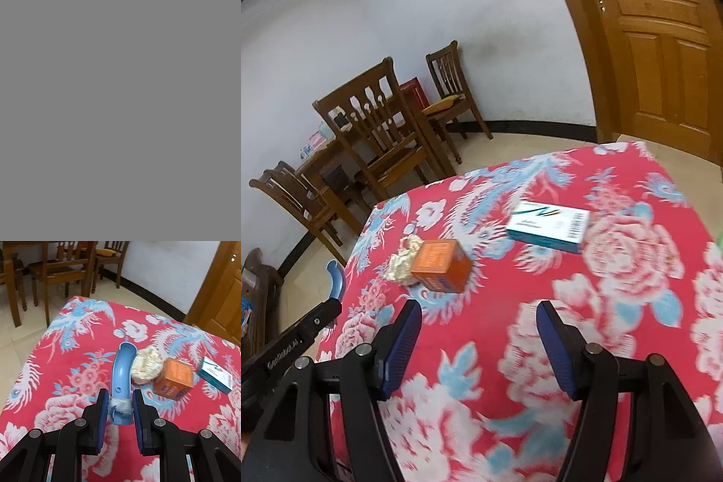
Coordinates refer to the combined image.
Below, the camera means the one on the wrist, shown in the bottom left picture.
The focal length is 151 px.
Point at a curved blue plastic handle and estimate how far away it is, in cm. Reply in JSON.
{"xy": [122, 372], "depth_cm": 13.6}
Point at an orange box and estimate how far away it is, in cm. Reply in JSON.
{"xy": [175, 379], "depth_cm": 20.3}
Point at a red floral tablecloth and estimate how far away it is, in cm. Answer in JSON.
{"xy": [67, 407], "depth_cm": 18.5}
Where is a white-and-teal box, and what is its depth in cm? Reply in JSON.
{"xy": [215, 375], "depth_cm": 26.5}
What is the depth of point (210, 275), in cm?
106.1
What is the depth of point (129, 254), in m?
1.550
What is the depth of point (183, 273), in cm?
125.6
